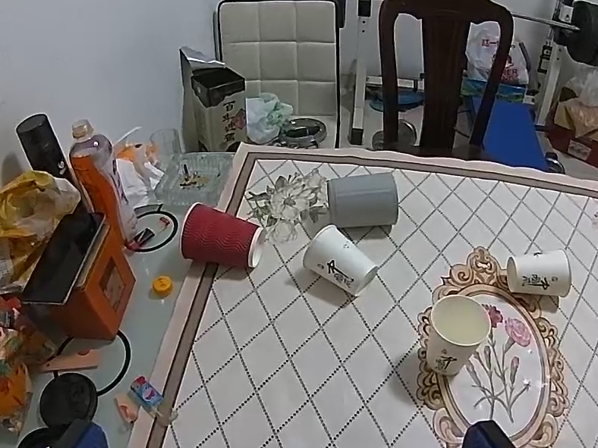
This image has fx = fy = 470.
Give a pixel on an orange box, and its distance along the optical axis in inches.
[86, 275], 22.3 inches
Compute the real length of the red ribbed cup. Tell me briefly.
around 4.6 inches
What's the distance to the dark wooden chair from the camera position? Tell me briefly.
I'd say 50.0 inches.
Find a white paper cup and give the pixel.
[457, 333]
